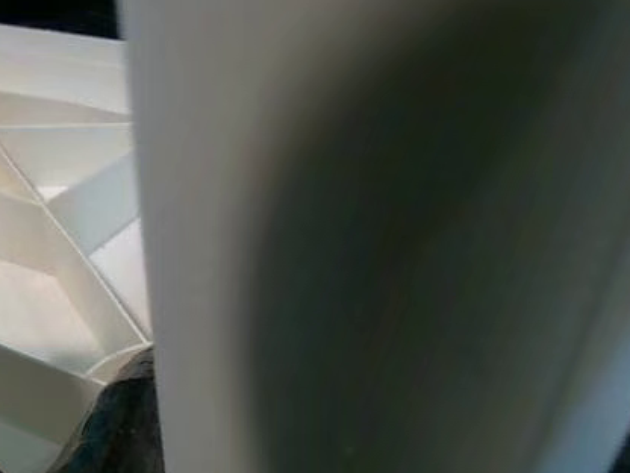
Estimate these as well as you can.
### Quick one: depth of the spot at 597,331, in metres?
Roughly 0.066 metres.

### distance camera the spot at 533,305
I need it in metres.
Roughly 0.060 metres.

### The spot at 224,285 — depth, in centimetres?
Roughly 6.7 centimetres.

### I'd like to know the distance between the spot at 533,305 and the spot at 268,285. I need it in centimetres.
Roughly 2.6 centimetres.

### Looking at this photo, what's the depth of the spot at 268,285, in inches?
Roughly 2.5 inches.

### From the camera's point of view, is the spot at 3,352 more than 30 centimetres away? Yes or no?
No.

